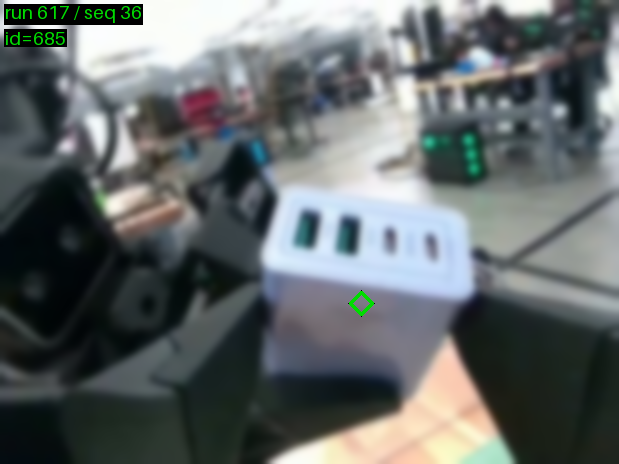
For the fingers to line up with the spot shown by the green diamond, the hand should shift 0.2 cm to the left.
